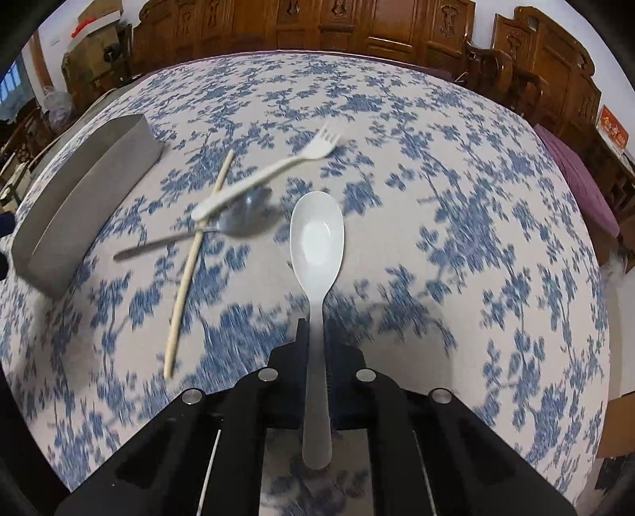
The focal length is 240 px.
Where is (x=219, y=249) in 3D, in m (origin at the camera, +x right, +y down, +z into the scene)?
(-0.065, -0.012, 0.154)

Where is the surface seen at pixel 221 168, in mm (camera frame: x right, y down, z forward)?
(-85, -89, 194)

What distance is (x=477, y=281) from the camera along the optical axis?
144mm

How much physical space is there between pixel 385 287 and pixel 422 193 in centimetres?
9.4

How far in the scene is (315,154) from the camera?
0.197 m

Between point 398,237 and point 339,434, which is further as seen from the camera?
point 398,237

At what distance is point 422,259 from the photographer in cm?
15.1

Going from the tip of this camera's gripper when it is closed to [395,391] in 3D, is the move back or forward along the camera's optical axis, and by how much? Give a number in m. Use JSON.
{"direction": "back", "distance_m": 0.060}

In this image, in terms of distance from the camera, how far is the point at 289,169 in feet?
0.626

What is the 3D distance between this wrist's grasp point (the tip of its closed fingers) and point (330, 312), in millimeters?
15

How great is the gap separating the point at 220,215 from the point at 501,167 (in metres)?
0.306

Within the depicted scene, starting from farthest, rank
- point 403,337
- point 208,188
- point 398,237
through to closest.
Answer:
point 208,188, point 398,237, point 403,337

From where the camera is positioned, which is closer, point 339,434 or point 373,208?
point 339,434

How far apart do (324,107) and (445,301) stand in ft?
0.818

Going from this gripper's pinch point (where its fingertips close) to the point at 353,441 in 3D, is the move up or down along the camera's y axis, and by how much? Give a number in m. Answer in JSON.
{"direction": "down", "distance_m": 0.052}

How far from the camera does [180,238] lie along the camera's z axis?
15.9 centimetres

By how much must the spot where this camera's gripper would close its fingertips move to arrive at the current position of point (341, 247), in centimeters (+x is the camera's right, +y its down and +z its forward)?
(1.5, -4.9, 2.3)

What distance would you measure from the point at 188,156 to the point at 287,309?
7.57 inches

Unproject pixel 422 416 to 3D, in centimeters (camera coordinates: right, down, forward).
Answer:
(3.4, 4.7, 6.2)

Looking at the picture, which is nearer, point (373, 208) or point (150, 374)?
point (150, 374)

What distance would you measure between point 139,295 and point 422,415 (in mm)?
177

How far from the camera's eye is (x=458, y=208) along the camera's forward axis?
6.84 inches

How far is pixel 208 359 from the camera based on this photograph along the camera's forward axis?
12.1 centimetres

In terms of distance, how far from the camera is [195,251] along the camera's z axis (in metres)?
0.151

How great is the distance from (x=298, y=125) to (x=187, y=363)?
0.238 meters

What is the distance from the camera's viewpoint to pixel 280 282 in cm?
14.4

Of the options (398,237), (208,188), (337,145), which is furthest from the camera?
(337,145)
